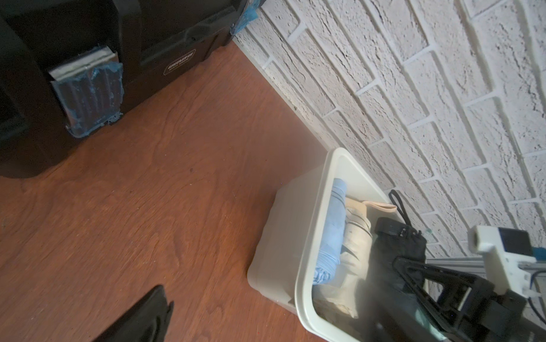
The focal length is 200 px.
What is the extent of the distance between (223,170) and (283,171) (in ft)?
0.44

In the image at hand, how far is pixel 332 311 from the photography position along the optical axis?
0.26 m

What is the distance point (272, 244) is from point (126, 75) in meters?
0.24

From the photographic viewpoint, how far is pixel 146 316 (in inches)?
2.83

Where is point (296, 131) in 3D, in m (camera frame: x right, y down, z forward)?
(0.055, -0.087, 0.478)

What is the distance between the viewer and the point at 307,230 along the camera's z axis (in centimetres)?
23.2

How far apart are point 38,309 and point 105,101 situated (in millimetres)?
191

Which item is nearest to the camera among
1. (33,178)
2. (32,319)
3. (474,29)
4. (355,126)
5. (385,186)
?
(32,319)

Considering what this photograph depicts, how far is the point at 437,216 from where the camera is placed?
25.01 inches

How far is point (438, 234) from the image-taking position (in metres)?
0.69

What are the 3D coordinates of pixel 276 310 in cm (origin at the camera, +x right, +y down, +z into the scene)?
(0.5, 21.4, 31.8)

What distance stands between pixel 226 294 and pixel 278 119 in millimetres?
331

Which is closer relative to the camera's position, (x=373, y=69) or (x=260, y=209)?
(x=260, y=209)

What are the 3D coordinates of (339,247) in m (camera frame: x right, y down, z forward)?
(0.080, 0.086, 0.238)

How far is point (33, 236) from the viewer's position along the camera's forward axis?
0.590 feet

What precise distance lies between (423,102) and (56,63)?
0.54 metres

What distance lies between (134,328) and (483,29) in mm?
523

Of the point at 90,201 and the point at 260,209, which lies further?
the point at 260,209

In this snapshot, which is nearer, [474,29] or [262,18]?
[474,29]

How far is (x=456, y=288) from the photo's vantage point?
0.26 m

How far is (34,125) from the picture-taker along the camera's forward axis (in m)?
0.12

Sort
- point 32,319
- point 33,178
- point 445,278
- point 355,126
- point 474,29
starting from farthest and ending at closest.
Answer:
point 355,126 > point 474,29 > point 445,278 > point 33,178 > point 32,319

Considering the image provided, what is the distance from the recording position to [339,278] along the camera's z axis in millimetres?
240
